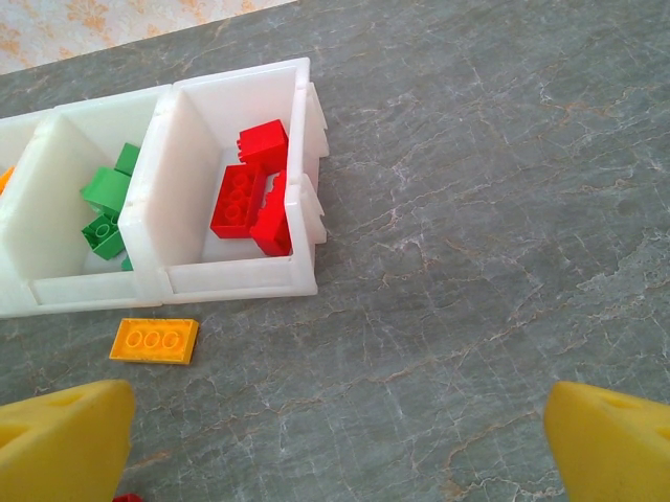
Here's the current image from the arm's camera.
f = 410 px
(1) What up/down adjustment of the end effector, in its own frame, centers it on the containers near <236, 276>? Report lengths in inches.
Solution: down 2.7 inches
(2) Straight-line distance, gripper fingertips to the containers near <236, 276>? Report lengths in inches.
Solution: about 7.9 inches
